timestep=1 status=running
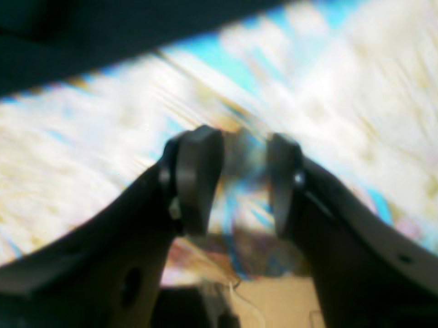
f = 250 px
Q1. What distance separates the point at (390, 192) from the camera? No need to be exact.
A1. The camera is 0.12 m from the point at (390, 192).

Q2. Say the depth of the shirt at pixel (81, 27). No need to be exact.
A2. Roughly 0.14 m from the viewpoint.

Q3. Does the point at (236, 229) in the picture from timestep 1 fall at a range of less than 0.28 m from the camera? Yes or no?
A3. Yes.

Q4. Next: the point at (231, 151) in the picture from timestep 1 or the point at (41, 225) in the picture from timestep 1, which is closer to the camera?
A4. The point at (231, 151) in the picture from timestep 1 is closer to the camera.

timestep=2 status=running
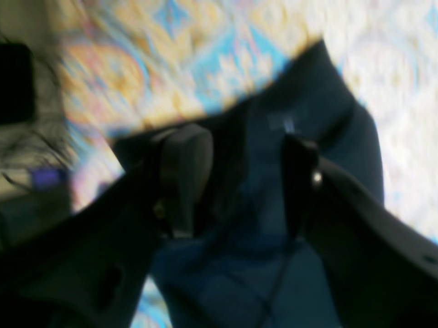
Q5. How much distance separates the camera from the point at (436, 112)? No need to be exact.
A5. 0.22 m, roughly.

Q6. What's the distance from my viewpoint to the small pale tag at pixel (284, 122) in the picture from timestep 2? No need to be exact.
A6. Roughly 0.20 m from the viewpoint.

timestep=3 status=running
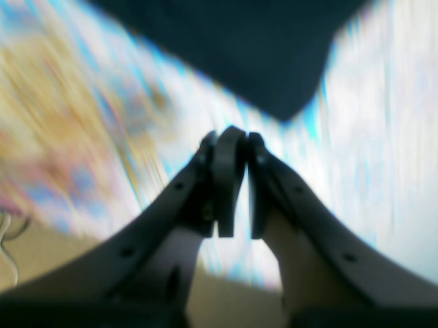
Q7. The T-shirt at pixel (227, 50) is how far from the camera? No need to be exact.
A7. Roughly 0.20 m.

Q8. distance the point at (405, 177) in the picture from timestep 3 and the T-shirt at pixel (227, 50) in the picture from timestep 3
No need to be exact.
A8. Best guess: 0.25 m.

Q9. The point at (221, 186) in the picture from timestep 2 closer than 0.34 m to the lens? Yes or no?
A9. Yes.

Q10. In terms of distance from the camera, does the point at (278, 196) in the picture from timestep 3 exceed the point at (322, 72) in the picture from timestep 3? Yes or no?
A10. No.

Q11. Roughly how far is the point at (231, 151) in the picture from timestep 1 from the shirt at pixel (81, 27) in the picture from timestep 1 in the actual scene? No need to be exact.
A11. Best guess: 0.11 m.

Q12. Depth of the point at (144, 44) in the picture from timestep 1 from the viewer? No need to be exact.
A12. Somewhere near 0.14 m.

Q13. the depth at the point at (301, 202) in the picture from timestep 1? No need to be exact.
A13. Approximately 0.08 m.

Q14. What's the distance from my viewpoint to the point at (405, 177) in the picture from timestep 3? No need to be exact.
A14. The camera is 0.28 m from the point at (405, 177) in the picture from timestep 3.

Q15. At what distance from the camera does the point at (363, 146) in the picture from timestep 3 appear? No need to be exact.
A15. 0.25 m from the camera.

